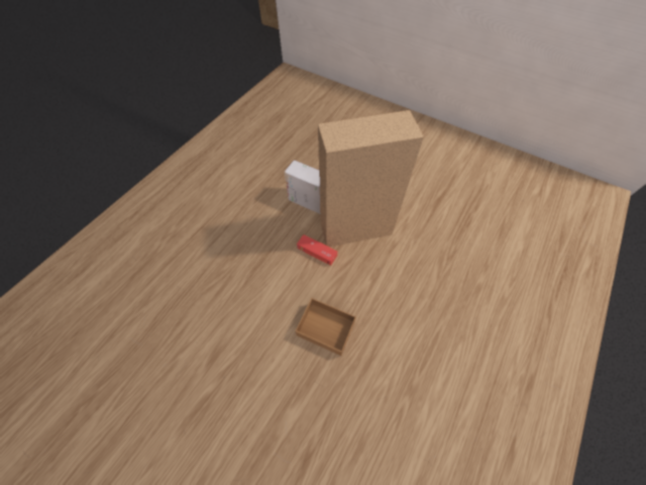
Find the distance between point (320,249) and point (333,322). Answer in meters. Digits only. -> 0.142
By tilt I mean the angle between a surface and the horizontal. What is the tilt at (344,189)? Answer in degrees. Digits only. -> 90
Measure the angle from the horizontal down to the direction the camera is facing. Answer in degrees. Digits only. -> 59
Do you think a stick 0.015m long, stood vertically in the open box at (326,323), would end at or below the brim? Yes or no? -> Yes.
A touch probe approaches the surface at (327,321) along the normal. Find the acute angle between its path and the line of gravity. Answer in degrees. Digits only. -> 0
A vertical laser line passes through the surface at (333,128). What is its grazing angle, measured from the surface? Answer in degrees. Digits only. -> 90
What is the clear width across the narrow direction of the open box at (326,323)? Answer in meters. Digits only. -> 0.061
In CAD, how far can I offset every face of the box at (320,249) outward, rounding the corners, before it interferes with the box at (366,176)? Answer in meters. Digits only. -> 0.006
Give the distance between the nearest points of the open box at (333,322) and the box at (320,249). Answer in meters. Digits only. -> 0.084
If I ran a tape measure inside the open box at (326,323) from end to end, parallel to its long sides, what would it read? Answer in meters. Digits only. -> 0.081
